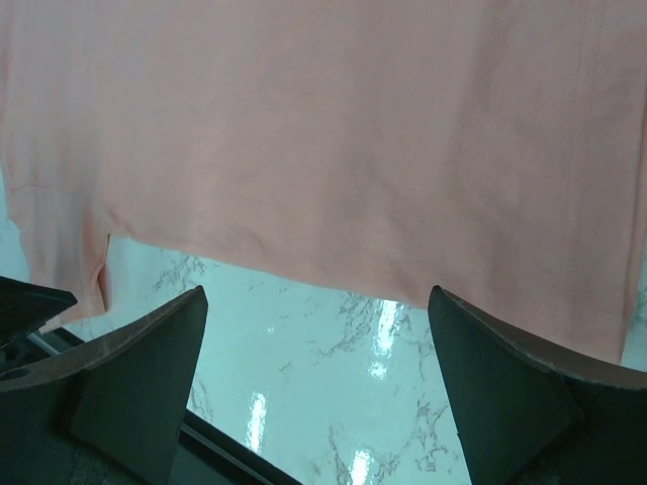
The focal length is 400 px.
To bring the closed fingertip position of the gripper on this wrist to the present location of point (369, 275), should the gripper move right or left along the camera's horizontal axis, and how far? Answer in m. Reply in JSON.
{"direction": "right", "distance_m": 0.031}

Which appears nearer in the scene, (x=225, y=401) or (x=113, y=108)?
(x=225, y=401)

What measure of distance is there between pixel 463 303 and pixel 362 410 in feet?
0.499

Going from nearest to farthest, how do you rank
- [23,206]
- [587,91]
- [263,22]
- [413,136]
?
[587,91] → [413,136] → [263,22] → [23,206]

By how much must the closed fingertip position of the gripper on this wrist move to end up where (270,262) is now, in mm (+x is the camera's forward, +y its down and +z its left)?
(130, -8, 34)

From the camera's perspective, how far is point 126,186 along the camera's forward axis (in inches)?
14.29

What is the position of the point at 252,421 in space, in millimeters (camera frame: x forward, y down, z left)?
(299, 136, 53)

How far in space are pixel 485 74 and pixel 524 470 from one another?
18.1 centimetres

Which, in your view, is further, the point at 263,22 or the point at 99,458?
the point at 263,22

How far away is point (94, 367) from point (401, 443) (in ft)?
0.676

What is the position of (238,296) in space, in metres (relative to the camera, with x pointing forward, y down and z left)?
(0.298, 0.040, 0.063)

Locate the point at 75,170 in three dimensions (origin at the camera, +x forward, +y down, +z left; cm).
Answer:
(40.9, -7.7, 25.8)

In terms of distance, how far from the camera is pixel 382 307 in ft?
0.775

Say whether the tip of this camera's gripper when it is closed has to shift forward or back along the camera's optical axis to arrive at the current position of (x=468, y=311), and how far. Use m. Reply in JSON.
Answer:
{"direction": "back", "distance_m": 0.034}

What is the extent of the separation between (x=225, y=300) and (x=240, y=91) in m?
0.156

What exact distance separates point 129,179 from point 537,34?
33.0 cm

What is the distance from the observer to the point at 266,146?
274mm

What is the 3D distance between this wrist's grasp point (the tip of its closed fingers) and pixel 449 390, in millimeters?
55

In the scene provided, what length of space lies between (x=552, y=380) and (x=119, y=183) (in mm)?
386

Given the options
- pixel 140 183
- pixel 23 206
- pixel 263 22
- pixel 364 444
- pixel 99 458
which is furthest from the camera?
pixel 23 206

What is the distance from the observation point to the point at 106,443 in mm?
81

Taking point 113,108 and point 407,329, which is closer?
point 407,329

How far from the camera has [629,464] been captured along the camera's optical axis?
0.187ft

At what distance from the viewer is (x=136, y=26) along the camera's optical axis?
34.1 centimetres

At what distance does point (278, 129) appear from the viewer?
0.877 ft

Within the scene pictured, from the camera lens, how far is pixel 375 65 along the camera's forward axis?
0.748 feet

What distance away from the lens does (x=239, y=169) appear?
0.946 feet
